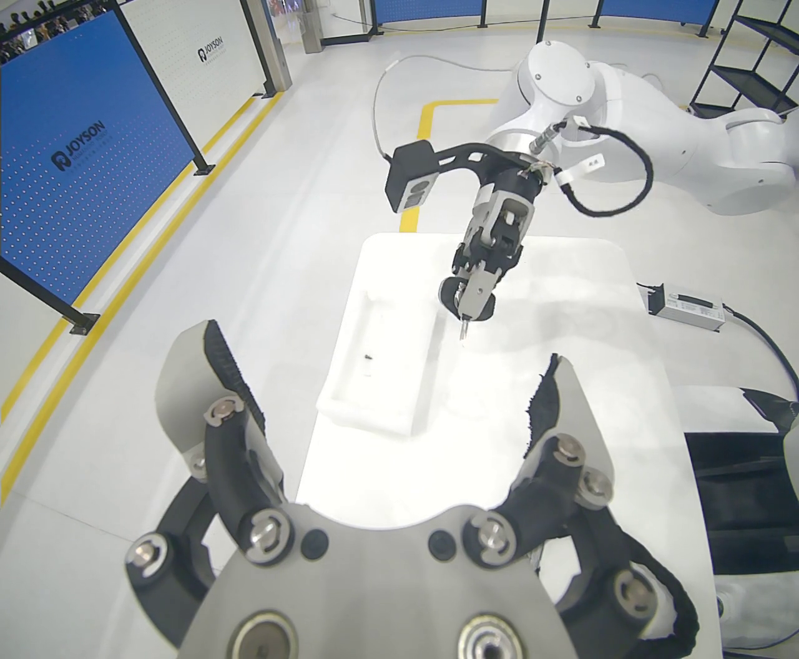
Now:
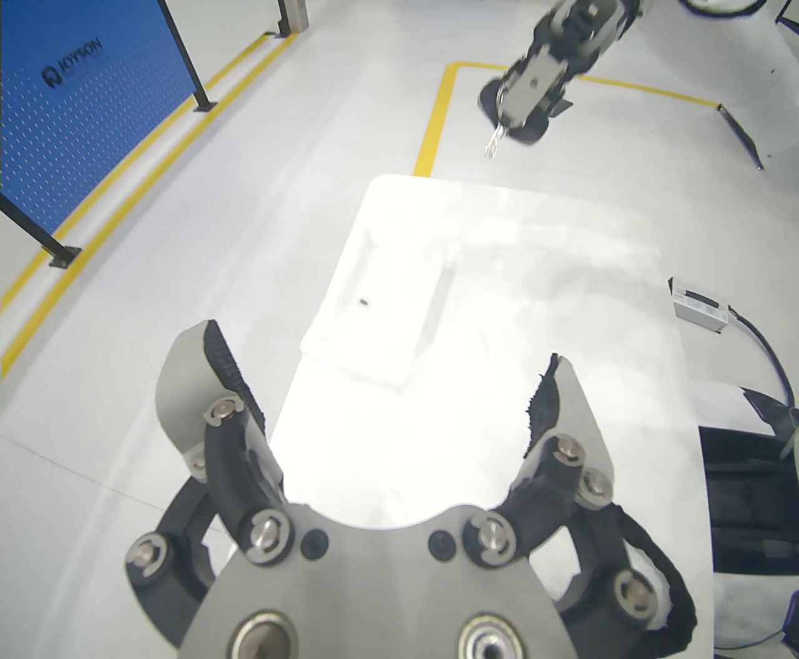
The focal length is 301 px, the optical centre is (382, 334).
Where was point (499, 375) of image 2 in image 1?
[497, 413]
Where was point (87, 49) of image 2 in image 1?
[92, 131]
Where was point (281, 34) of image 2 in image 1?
[267, 94]
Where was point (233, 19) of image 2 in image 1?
[222, 87]
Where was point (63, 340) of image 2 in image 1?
[89, 404]
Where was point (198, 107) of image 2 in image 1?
[198, 171]
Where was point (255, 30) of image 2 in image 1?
[244, 94]
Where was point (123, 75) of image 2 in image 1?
[127, 151]
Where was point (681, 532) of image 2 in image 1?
[678, 544]
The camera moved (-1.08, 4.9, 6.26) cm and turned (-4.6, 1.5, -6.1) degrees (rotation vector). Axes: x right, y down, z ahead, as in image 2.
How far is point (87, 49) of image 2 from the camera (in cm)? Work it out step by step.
Same point in image 1: (92, 131)
Lens distortion: too large to triangulate
Estimated depth: about 130.2 cm
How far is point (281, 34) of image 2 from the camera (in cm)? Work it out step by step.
Same point in image 1: (267, 94)
Lens distortion: too large to triangulate
Estimated depth: about 280.3 cm
